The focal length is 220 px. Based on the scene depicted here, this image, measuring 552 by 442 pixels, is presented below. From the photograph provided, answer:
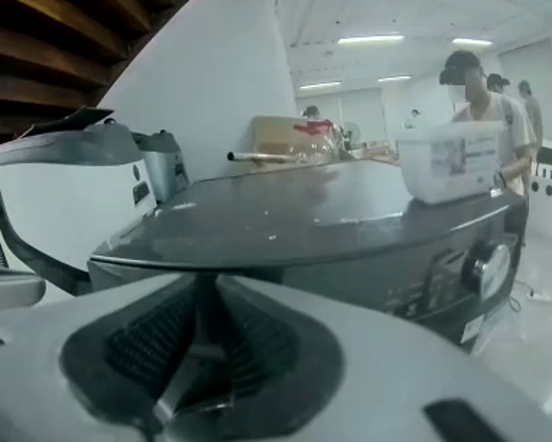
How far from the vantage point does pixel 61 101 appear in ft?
2.767

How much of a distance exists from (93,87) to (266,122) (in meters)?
1.339

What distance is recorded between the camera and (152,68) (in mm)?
1135

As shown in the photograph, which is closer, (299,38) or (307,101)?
(299,38)

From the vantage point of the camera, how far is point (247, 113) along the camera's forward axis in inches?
57.78

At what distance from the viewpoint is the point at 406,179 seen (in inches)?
11.67

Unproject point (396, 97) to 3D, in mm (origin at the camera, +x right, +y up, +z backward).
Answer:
(3286, 2930, -5030)

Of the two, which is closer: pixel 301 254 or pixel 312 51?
pixel 301 254

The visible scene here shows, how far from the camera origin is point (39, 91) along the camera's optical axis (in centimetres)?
65.0

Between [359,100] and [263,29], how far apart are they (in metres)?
4.620

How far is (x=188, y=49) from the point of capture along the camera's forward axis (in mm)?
1161

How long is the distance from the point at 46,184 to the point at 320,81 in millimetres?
5288

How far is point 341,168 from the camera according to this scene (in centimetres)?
60.8

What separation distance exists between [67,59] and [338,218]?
1.602 m

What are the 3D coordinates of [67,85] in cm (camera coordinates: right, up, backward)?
(-136.0, 86.7, -82.9)

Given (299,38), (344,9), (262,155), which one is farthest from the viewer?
(299,38)

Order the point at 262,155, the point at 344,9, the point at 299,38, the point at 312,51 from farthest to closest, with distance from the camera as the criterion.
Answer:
1. the point at 312,51
2. the point at 299,38
3. the point at 344,9
4. the point at 262,155

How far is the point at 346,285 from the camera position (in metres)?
0.213

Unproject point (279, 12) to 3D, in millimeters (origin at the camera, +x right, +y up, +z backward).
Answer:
(219, 2400, -1908)

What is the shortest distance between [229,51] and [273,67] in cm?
36.1

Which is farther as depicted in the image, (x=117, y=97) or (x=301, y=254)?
(x=117, y=97)

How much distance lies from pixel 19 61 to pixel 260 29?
1616 millimetres

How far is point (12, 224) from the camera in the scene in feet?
0.873
